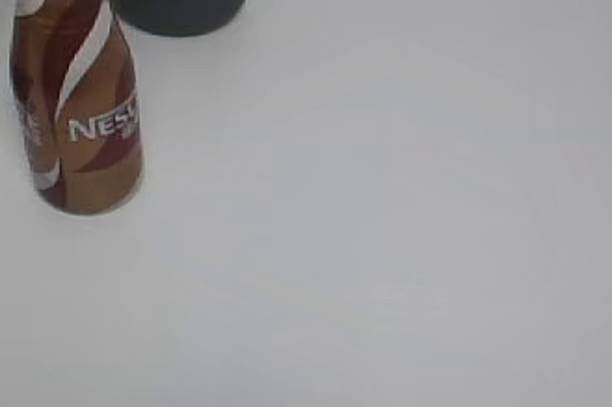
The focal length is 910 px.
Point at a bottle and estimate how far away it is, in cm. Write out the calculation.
Pixel: (71, 54)
Endpoints: (12, 62), (129, 53)
Apparent size = sqrt((129 - 12)**2 + (62 - 53)**2) = 117 px
Actual size ~ 5.0 cm
Distance = focal length * actual size / apparent size = 910 * 5.0 / 117 = 38.9 cm
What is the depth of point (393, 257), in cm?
45.1
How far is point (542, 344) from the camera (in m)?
0.425
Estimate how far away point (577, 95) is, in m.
0.530
